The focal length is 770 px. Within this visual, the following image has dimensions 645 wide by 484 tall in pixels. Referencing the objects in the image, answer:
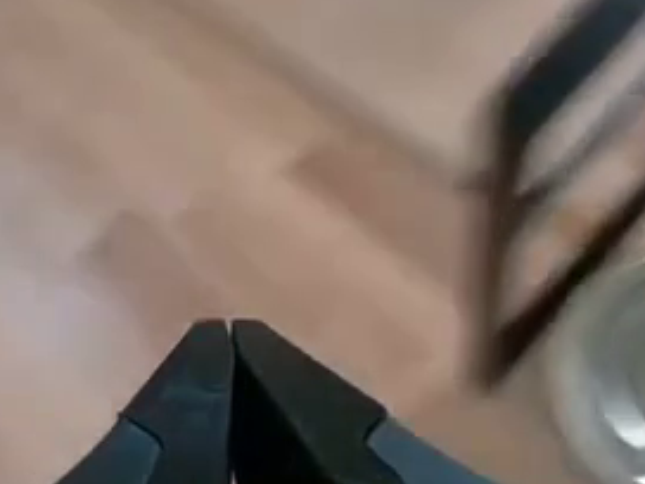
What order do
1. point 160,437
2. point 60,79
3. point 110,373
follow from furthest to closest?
point 60,79
point 110,373
point 160,437

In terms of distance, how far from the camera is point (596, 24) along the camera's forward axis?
148 millimetres

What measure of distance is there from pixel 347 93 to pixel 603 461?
0.560 ft

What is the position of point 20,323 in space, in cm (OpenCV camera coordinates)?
(-13.4, 3.7, 32.4)

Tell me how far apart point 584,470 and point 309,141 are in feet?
0.539

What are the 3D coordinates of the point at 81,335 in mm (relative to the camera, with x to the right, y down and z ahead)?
(-103, 41, 319)

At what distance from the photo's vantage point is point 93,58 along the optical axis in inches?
14.94

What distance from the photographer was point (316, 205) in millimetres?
331

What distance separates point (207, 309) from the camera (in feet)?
1.042

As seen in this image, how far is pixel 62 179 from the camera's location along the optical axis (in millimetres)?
352

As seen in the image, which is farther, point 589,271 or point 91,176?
point 91,176

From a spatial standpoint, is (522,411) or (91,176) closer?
(522,411)

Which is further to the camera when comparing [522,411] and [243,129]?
[243,129]

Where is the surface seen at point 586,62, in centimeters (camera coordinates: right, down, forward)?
(4.4, -3.1, 14.4)

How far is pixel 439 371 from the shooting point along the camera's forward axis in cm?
29.8

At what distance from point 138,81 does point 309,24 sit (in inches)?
8.07

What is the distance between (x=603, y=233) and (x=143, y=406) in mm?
267

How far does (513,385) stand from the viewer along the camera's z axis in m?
0.293

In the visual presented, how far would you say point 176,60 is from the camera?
0.372m

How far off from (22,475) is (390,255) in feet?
0.569

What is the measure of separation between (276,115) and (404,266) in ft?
0.303

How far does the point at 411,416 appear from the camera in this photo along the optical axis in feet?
0.961

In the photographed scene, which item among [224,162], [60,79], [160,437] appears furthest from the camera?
[60,79]
